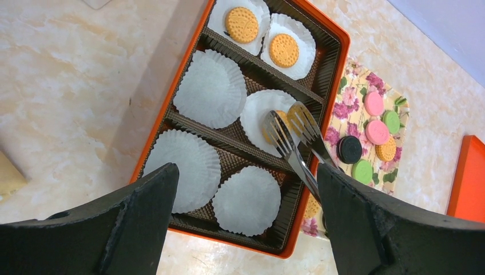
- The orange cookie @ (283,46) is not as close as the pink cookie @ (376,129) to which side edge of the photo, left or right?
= right
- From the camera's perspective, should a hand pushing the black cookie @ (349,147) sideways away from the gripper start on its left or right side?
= left
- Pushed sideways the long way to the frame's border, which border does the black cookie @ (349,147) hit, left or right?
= left
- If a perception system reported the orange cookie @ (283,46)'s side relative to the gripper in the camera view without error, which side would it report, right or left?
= right
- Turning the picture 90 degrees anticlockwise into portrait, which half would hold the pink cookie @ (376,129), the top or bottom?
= top
